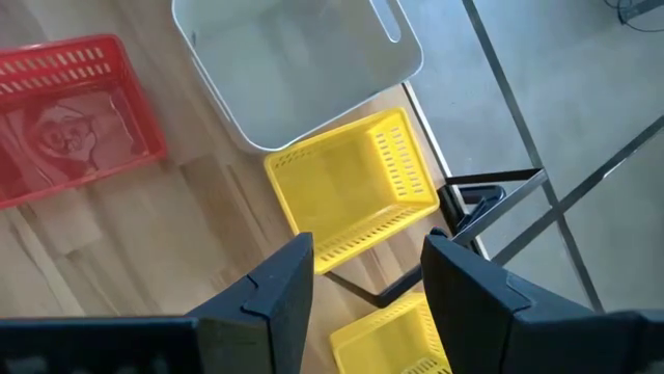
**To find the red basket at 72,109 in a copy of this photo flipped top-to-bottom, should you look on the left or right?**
left

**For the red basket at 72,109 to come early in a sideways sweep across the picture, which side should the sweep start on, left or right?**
left

